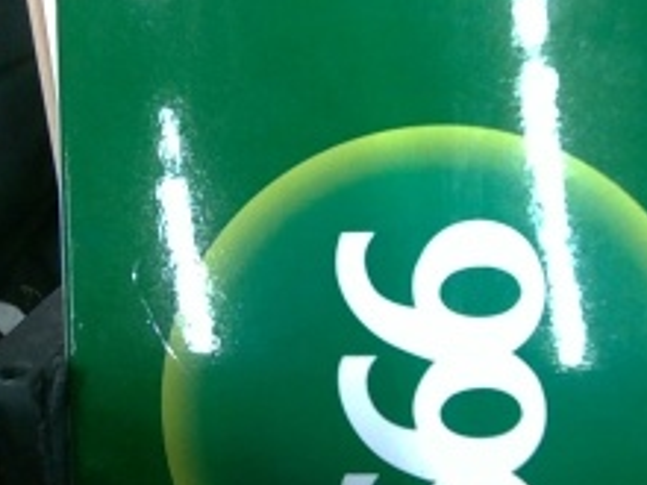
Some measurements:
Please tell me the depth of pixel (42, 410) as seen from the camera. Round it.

Close to 7cm.

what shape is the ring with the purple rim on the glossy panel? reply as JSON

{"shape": "circle", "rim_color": "yellow-green", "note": "the rim is not purple"}

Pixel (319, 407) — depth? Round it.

It's roughly 7cm from the lens.

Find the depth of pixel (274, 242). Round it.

Somewhere near 6cm.

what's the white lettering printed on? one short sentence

The white lettering is on a glossy green surface, inside a circle with a yellow-green rim.

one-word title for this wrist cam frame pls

Packaging

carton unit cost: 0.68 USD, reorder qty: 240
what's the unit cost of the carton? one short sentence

The carton's unit cost is 0.68 USD.

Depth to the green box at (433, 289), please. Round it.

I'd say 6cm.

